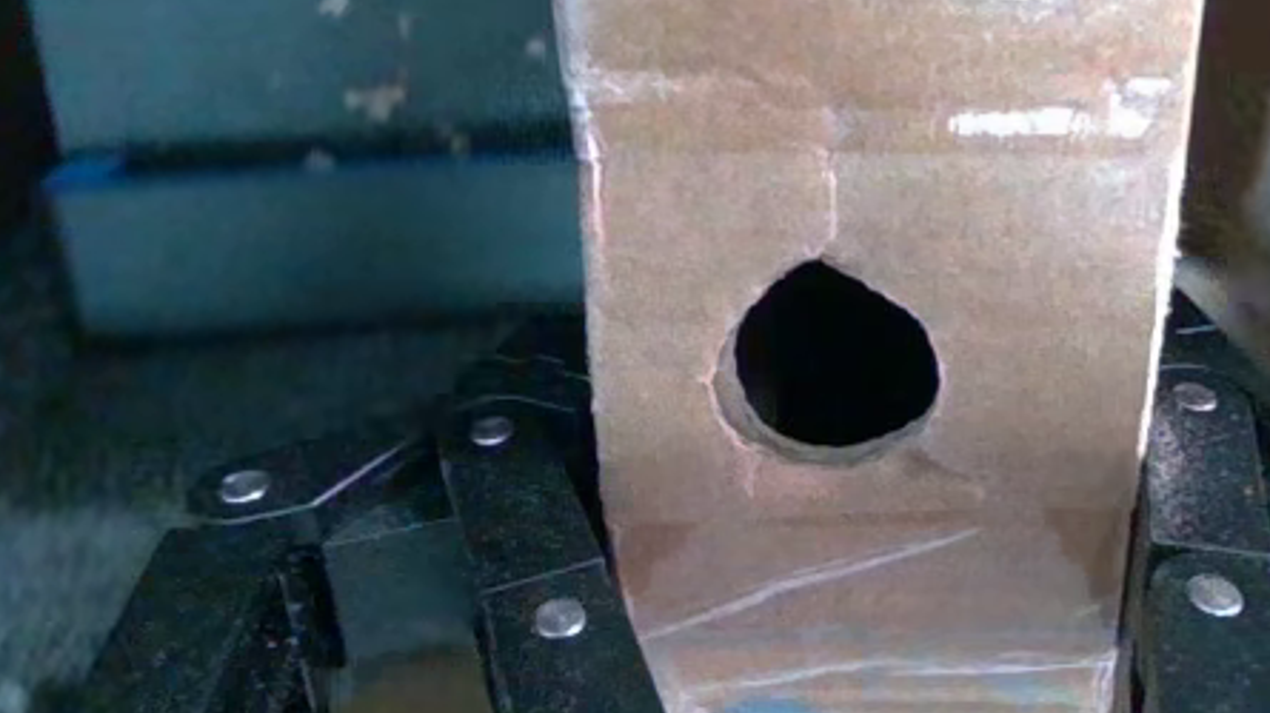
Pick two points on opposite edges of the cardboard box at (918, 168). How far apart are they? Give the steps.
Physical size ≈ 4.8 cm
Edge pixels: (586, 168), (1180, 168)
Size in pixels = 1180 - 586 = 594 px
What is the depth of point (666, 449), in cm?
11.1
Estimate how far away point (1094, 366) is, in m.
0.108
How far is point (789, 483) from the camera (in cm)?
11.2
